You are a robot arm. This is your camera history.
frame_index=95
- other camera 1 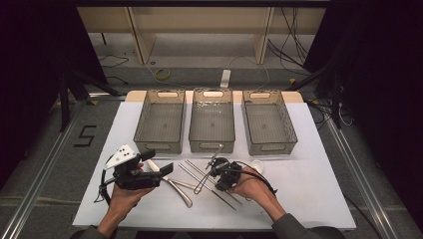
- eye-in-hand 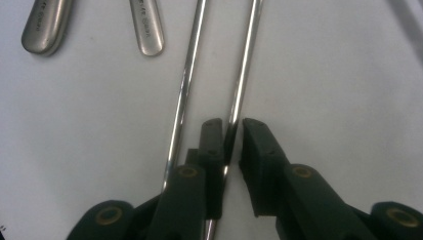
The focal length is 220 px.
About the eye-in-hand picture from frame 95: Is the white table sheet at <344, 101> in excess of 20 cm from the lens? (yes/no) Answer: no
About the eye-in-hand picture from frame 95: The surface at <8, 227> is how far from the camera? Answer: approximately 11.5 cm
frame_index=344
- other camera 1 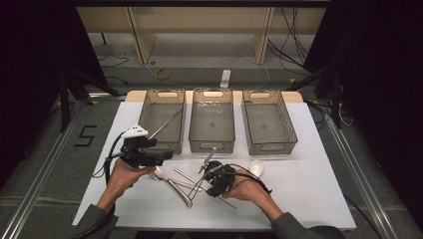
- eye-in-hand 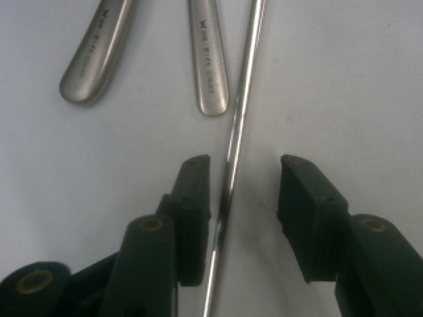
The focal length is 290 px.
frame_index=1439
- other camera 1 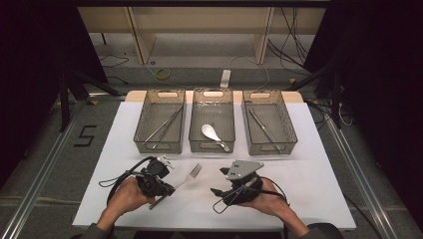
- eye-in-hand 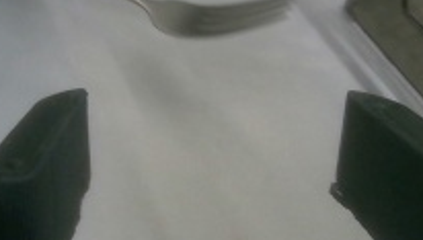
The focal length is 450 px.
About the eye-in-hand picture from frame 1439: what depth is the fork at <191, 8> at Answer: approximately 19.4 cm
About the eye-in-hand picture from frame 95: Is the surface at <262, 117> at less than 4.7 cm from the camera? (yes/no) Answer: no
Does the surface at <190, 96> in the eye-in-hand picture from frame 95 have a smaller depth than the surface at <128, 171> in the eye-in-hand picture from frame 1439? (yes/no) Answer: yes
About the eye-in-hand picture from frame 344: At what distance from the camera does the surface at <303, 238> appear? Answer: approximately 7.5 cm
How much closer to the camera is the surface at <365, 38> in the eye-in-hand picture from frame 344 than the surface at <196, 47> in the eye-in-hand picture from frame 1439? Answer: 12.5 cm
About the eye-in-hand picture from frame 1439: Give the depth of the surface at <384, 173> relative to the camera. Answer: approximately 8.7 cm
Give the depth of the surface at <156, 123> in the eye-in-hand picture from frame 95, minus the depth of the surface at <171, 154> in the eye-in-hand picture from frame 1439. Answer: -9.1 cm
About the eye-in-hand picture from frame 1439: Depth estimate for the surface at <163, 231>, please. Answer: approximately 18.5 cm
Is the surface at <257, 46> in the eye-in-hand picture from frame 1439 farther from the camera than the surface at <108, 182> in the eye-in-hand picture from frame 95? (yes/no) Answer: yes
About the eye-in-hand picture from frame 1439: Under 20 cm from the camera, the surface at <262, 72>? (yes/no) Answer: no
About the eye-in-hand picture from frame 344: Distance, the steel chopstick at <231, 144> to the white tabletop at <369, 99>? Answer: approximately 5.7 cm
